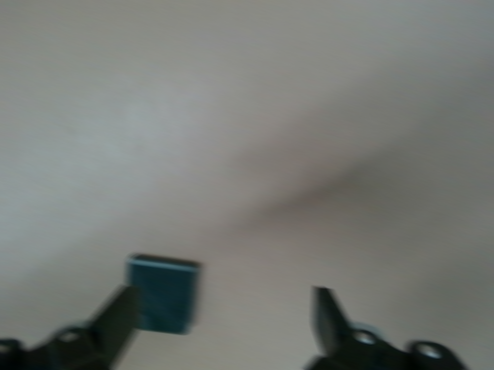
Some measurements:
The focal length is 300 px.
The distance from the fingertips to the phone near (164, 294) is 191 millimeters.
